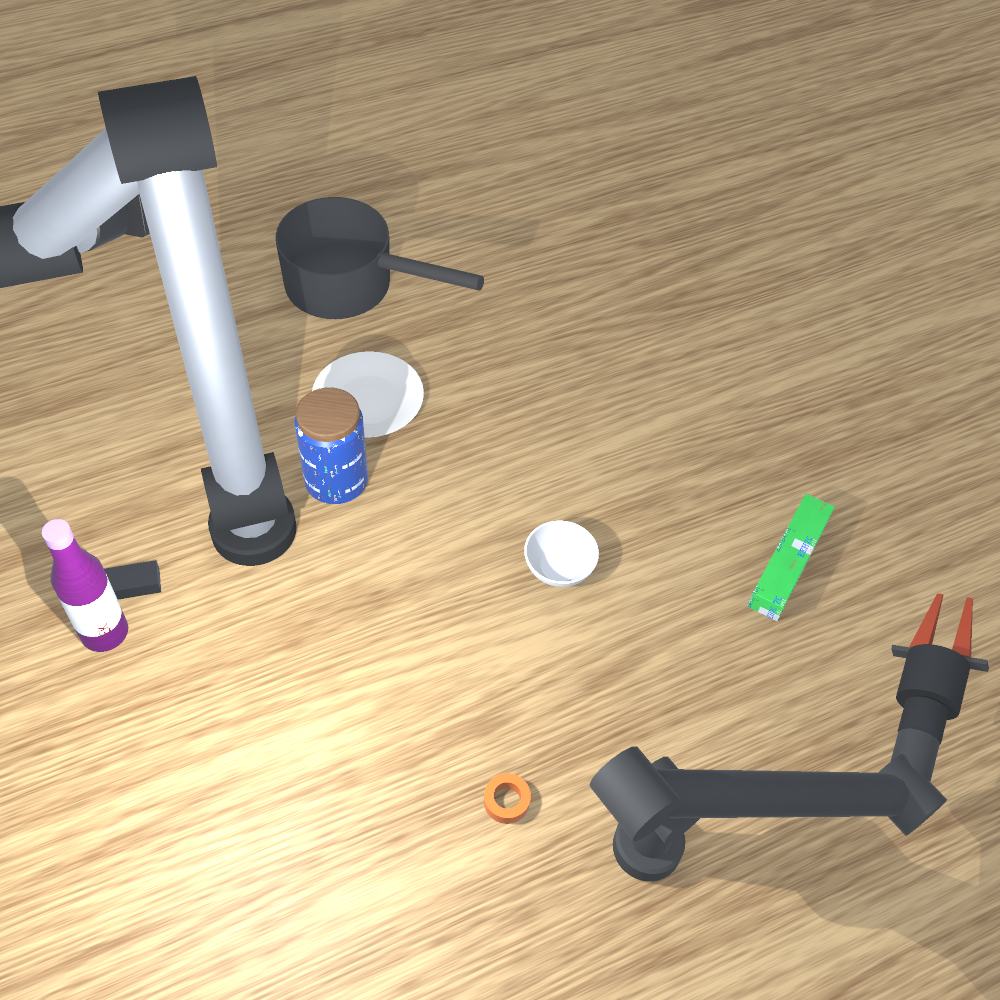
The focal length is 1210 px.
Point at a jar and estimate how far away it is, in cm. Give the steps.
Position in the image: (331, 445)
Opposite edges: (299, 449), (364, 442)
Size in the image = √((364 - 299)² + (449 - 442)²) = 65 px
Actual size ≈ 8.3 cm
Depth = focal length · actual size / size in the image = 1210 · 8.3 / 65 = 154.5 cm
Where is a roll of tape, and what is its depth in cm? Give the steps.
Position in the image: (510, 784)
Opposite edges: (507, 773), (507, 823)
Size in the image = 823 - 773 = 50 px
Actual size ≈ 5.8 cm
Depth = focal length · actual size / size in the image = 1210 · 5.8 / 50 = 140.4 cm
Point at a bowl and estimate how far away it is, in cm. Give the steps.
Position in the image: (561, 553)
Opposite edges: (536, 528), (585, 577)
Size in the image = √((585 - 536)² + (577 - 528)²) = 69 px
Actual size ≈ 9.3 cm
Depth = focal length · actual size / size in the image = 1210 · 9.3 / 69 = 163.1 cm
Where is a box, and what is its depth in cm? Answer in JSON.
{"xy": [790, 557], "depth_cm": 158.4}
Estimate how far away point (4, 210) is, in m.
1.31
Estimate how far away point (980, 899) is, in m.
1.37
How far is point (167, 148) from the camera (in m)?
1.14
